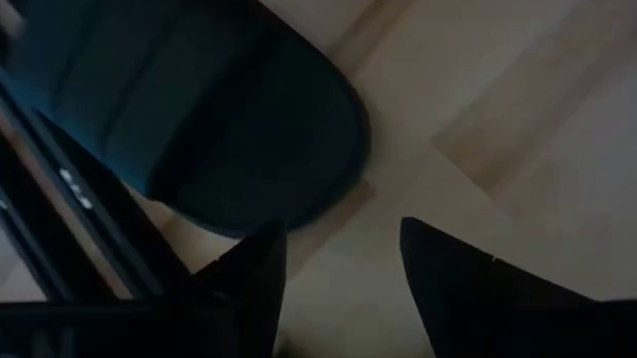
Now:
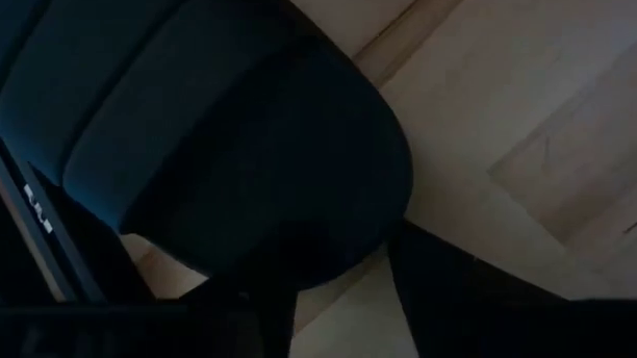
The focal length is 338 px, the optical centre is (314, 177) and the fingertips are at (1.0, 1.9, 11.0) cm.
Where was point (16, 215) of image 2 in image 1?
[56, 198]
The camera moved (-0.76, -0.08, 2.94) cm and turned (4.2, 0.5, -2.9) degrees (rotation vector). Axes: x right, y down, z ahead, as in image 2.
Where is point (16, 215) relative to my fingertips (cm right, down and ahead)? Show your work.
In image 1: (56, 198)
Lens distortion: small
Without the rotation = (56, 198) rotated by (-4.2, -0.5, 2.9) degrees = (48, 210)
Parallax in x = 48 - 16 = 32 px
Pixels from centre = 48 - 314 = -266 px
Depth = (focal length × move right - pixels from centre × move ahead) / parallax = (338 × (-0.76) - (-266) × 2.94) / 32 = (-256.88 - (-782.04)) / 32 = 525.16 / 32 = 16.4 cm
Right of the camera ≈ -14.7 cm
Down from the camera ≈ 1.9 cm
From the fingertips = (right, down, depth) - fingertips = (-14.7, 1.9, 16.4) - (1.0, 1.9, 11.0) = (-15.7, 0.0, 5.4) cm
Would the fingertips close on that exact spot? no
